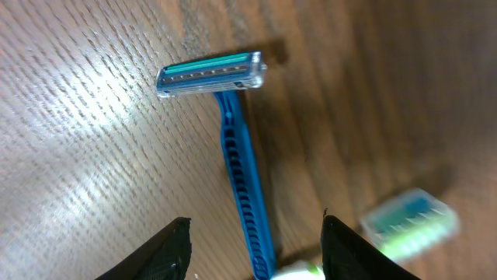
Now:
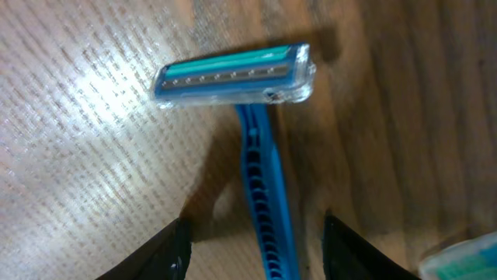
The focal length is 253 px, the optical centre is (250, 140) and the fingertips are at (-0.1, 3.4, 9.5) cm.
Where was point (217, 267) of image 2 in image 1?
[204, 229]
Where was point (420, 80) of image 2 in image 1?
[348, 76]
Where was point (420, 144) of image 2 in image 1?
[352, 123]
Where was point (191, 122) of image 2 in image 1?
[182, 109]
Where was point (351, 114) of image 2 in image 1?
[301, 102]
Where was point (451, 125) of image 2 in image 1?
[373, 108]
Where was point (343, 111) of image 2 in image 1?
[295, 100]
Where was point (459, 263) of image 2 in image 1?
[391, 216]
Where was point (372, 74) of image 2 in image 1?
[312, 72]
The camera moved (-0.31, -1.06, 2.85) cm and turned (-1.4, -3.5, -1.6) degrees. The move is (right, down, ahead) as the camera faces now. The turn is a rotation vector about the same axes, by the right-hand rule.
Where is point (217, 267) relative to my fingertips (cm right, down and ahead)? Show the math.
Same point in image 1: (204, 229)
Lens distortion: small
Without the rotation = (204, 229) rotated by (1.4, 3.5, 1.6) degrees = (218, 220)
Parallax in y = 220 - 267 = -47 px
Pixels from centre = 220 - 140 = 80 px
Depth = (focal length · move down - pixels from centre · move ahead) / parallax = (253 · (-1.06) - 80 · 2.85) / (-47) = (-268.18 - 228) / (-47) = -496.18 / (-47) = 10.6 cm
Right of the camera = (x - centre x) · depth / focal length = (217 - 250) · 10.6 / 253 = -1.4 cm
Down from the camera = (y - centre y) · depth / focal length = (267 - 140) · 10.6 / 253 = 5.3 cm
Offset = (right, down, depth) - fingertips = (-1.4, 5.3, 10.6) - (-0.1, 3.4, 9.5) = (-1.3, 1.9, 1.1) cm
Between the fingers? no
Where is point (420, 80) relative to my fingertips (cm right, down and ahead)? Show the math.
Same point in image 1: (348, 76)
Lens distortion: small
Without the rotation = (348, 76) rotated by (1.4, 3.5, 1.6) degrees = (369, 71)
Parallax in x = 369 - 420 = -51 px
Pixels from centre = 369 - 250 = 119 px
Depth = (focal length · move right - pixels from centre · move ahead) / parallax = (253 · (-0.31) - 119 · 2.85) / (-51) = (-78.43 - 339.15) / (-51) = -417.58 / (-51) = 8.2 cm
Right of the camera = (x - centre x) · depth / focal length = (420 - 250) · 8.2 / 253 = 5.5 cm
Down from the camera = (y - centre y) · depth / focal length = (80 - 140) · 8.2 / 253 = -1.9 cm
Offset = (right, down, depth) - fingertips = (5.5, -1.9, 8.2) - (-0.1, 3.4, 9.5) = (5.6, -5.3, -1.3) cm
Between the fingers? no
